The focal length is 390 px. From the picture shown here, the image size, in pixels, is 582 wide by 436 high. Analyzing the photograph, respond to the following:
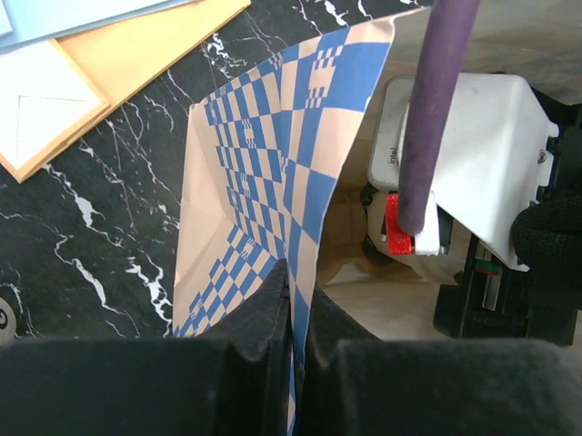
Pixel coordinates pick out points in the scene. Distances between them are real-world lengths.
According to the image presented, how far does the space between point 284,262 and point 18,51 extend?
1.145 feet

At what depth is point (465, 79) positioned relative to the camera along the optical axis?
0.406 ft

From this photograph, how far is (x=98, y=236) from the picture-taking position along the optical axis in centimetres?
36.2

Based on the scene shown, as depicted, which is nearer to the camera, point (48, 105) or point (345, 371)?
point (345, 371)

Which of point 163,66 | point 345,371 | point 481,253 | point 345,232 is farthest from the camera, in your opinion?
point 163,66

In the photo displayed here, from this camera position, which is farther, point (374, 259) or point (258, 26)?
point (258, 26)

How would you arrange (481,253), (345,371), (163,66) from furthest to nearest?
(163,66) → (481,253) → (345,371)

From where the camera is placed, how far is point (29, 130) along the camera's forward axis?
0.347 m

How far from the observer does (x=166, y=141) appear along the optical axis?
0.368 m

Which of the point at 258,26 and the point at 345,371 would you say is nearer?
the point at 345,371

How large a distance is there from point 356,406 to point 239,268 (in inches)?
6.25

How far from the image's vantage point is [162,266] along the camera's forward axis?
37.0 cm

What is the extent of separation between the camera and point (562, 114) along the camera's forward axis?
0.183 meters

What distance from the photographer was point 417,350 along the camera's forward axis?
3.3cm

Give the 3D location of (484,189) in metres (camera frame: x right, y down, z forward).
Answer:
(0.061, -0.009, 0.121)

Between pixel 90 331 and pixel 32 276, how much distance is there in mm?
72

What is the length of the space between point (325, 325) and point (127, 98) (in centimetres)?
34.4

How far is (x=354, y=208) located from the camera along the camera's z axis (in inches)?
13.26

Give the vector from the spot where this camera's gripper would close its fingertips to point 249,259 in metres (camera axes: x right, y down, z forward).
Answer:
(-0.020, 0.000, 0.030)

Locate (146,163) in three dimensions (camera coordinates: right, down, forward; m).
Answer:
(-0.133, -0.050, 0.366)

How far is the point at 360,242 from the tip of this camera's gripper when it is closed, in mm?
204

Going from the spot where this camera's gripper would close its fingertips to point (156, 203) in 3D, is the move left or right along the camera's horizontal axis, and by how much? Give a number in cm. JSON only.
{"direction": "left", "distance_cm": 12.5}

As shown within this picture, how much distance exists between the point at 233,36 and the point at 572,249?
0.335 m

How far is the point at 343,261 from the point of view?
0.343 m

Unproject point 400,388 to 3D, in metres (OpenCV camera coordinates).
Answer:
(0.009, 0.013, 0.030)

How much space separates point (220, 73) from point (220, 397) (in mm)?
377

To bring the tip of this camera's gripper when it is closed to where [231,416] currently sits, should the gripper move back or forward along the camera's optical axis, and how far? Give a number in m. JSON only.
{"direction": "back", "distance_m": 0.111}
